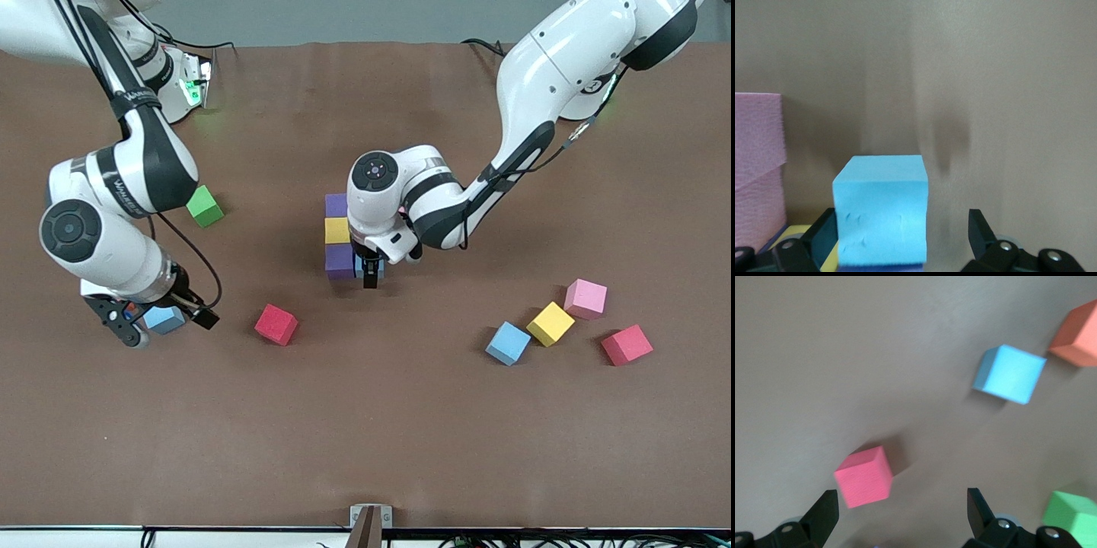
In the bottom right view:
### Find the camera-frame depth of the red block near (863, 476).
The red block near (863, 476) has a depth from the camera of 30.3 centimeters.

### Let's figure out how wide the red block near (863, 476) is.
In reality, the red block near (863, 476) is 8.5 centimeters wide.

